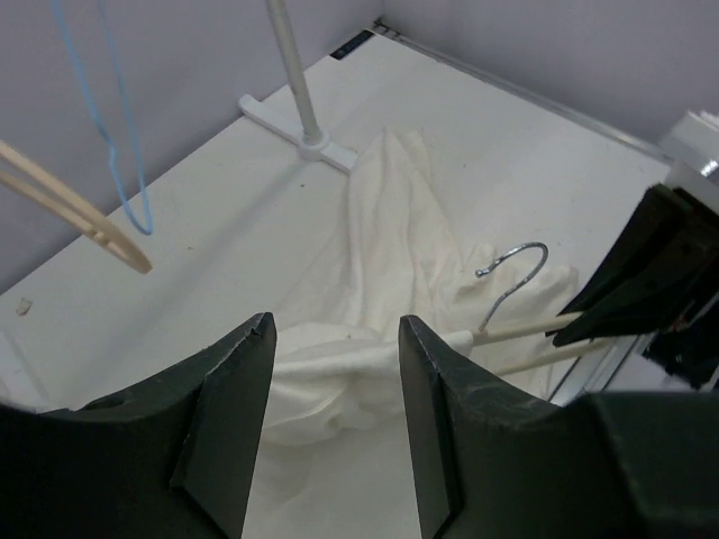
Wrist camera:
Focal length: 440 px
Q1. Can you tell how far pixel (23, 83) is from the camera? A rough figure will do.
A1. The picture puts pixel (23, 83) at a depth of 57 cm.

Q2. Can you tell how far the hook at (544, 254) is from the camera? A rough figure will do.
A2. The picture puts the hook at (544, 254) at a depth of 62 cm.

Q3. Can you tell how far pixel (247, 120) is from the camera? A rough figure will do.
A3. The picture puts pixel (247, 120) at a depth of 83 cm.

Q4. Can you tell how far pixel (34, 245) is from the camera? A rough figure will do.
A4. The picture puts pixel (34, 245) at a depth of 70 cm.

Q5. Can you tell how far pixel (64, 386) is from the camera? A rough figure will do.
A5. The picture puts pixel (64, 386) at a depth of 60 cm.

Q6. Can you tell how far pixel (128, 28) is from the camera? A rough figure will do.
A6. The picture puts pixel (128, 28) at a depth of 62 cm.

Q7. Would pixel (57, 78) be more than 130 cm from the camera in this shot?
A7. no

